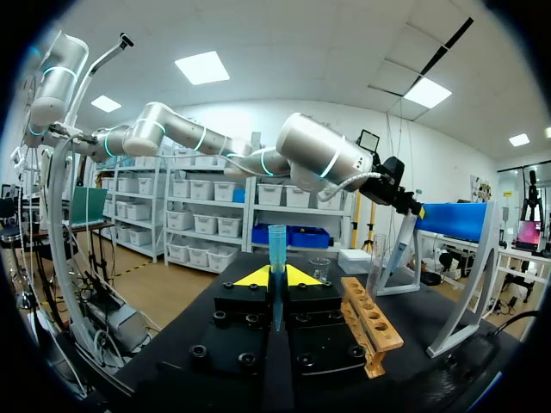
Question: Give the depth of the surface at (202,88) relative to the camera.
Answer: 222.0 cm

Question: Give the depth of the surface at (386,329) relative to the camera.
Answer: 16.9 cm

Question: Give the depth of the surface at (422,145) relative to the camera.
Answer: 237.1 cm

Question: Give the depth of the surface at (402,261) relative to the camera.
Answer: 228.1 cm

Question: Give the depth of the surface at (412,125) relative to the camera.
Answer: 239.3 cm

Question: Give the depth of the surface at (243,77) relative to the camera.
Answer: 201.6 cm

